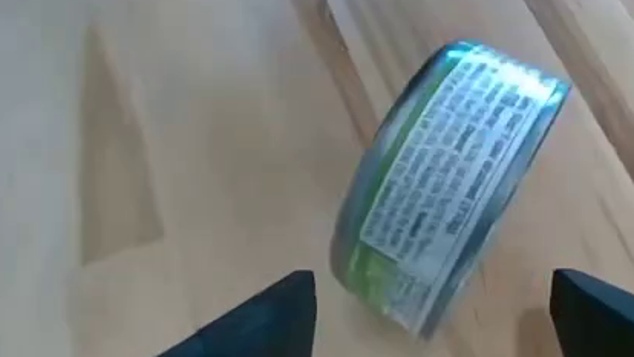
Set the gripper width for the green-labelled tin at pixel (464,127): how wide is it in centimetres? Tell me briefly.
Best guess: 3.5 cm.

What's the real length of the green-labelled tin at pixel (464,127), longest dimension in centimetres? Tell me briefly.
Approximately 7.4 cm.

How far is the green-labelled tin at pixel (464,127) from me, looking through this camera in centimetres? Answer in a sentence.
It's about 11.8 cm away.

